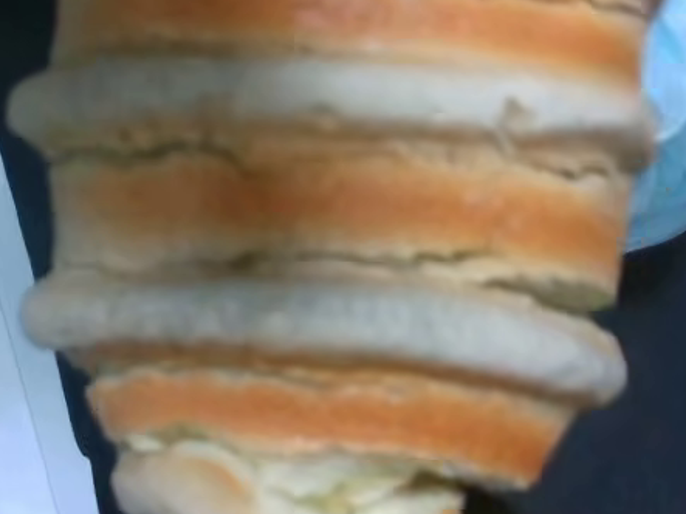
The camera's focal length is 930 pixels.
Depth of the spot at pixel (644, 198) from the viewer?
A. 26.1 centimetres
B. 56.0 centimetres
A.
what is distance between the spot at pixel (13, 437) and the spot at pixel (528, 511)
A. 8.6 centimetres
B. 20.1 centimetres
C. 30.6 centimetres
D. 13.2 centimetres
C.
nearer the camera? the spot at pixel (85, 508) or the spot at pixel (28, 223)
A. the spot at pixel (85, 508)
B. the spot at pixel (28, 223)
B.
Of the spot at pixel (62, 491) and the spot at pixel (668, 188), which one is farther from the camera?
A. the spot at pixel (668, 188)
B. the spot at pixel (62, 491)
B.
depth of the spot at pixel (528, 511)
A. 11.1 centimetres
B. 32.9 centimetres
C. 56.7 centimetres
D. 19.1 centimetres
B.
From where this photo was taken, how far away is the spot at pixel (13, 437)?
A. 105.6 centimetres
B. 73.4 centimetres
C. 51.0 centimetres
C.
